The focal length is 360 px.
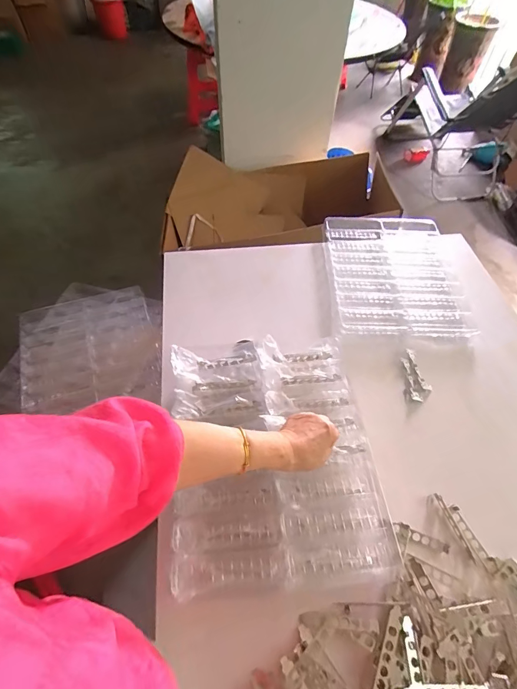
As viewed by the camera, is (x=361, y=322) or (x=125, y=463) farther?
(x=361, y=322)

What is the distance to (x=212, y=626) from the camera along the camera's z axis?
21.35 inches

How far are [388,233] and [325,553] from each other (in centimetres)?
87.4

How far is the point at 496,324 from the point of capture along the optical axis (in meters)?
0.894

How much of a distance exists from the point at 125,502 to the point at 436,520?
22.46 inches

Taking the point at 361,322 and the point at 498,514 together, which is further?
the point at 361,322

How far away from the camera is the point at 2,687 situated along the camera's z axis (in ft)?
0.570

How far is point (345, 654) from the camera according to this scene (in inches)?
21.52

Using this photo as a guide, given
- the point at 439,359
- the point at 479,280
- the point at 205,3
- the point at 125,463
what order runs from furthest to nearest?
the point at 205,3, the point at 479,280, the point at 439,359, the point at 125,463

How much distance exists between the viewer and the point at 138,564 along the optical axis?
1.133 metres

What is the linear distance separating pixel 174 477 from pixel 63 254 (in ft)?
6.539

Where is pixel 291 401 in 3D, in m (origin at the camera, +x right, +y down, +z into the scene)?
(0.061, 0.106, 0.682)

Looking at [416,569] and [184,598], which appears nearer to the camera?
[184,598]

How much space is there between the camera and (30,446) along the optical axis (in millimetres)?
278

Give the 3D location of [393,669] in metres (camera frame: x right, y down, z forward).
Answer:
(0.195, 0.471, 0.529)

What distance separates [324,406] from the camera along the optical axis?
70.2 cm

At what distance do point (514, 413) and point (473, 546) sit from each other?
30.3cm

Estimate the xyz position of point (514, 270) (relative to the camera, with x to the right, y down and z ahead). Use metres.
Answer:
(1.475, -0.426, 2.102)

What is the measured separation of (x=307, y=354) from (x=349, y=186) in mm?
1261

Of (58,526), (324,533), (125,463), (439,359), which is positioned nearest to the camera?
(58,526)

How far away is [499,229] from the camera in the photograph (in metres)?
2.356

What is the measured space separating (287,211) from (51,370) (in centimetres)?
126.5

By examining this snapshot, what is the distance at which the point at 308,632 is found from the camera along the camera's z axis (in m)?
0.565
